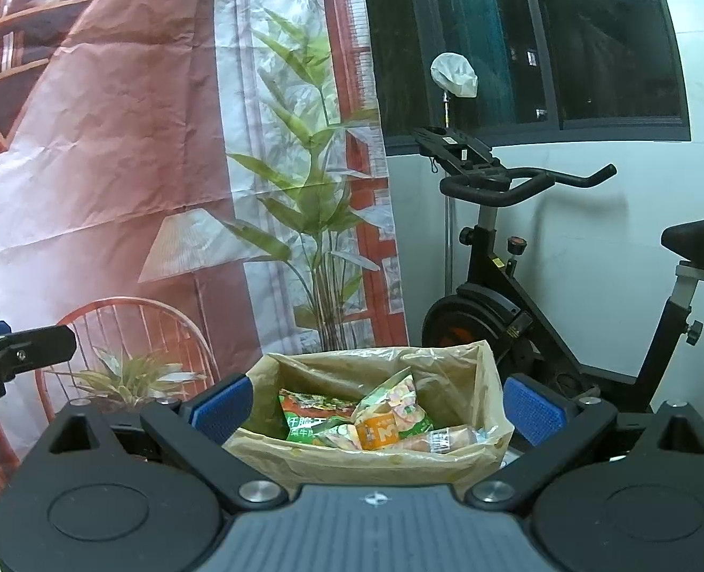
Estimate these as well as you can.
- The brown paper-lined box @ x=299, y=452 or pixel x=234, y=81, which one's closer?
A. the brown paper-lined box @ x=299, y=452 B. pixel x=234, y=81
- A
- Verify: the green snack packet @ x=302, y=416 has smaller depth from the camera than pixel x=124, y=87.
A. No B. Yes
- B
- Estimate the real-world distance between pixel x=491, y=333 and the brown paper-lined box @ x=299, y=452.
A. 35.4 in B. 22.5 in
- A
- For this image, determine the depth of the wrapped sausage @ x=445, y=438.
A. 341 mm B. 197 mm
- A
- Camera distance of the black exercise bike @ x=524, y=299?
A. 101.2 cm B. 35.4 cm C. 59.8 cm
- A
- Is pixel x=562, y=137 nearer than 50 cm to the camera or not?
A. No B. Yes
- A
